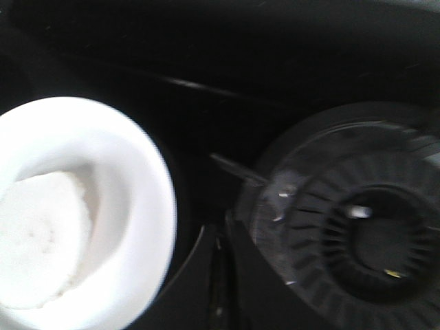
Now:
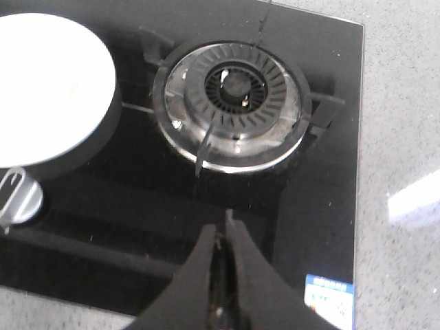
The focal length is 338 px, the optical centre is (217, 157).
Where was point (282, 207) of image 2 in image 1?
out of view
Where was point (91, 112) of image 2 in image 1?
[142, 270]
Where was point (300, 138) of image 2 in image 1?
out of view
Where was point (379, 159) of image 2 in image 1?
out of view
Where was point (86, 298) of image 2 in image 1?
out of view
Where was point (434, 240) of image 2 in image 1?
out of view
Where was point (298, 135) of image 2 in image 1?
out of view
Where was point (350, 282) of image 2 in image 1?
out of view
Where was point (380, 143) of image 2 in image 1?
out of view
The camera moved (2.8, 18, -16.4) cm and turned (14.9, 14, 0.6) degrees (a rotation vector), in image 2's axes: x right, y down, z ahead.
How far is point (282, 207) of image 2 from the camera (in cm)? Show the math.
Same point in image 1: out of view, so can't triangulate
Depth ≈ 34.3 cm
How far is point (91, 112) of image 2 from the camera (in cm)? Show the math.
Same point in image 1: (142, 270)
Lens distortion: small
With the camera's turn undone = (142, 270) rotated by (-14.9, -14, -0.6) degrees = (31, 400)
Parallax in y = 400 − 112 = 288 px
Pixels from centre = 400 − 157 = 243 px
Depth = (focal length × move down − pixels from centre × move ahead) / parallax = (338 × 18 − 243 × (-16.4)) / 288 = (6084 − (-3985.2)) / 288 = 10069.2 / 288 = 35.0 cm
